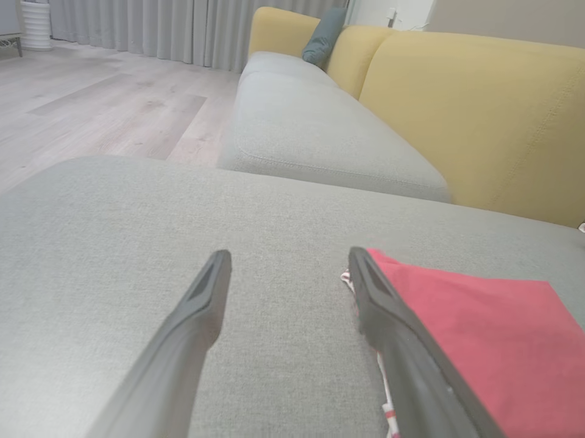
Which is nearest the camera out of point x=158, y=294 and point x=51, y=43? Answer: point x=158, y=294
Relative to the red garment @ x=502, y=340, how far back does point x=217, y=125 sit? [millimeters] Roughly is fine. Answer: approx. 1569 mm
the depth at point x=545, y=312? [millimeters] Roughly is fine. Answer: approx. 248 mm
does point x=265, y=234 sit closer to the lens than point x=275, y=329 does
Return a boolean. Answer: false
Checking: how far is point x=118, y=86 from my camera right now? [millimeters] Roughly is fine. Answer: approx. 2050 mm
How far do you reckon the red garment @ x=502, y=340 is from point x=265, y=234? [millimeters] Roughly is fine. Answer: approx. 226 mm
